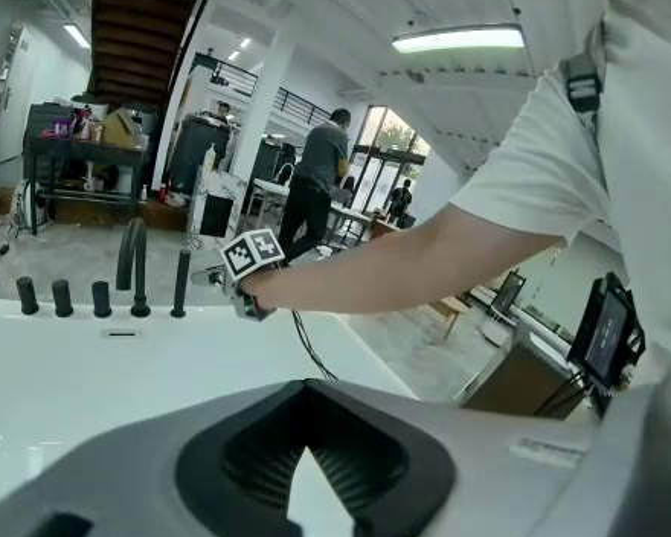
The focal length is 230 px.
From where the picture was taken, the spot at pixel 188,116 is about 2.03 metres away.
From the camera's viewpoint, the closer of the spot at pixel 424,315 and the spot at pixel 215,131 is the spot at pixel 215,131.
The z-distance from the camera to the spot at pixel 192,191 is 2.35 metres.
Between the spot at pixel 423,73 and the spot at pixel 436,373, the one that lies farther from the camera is the spot at pixel 423,73.
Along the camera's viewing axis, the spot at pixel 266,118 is 2.31 metres out.
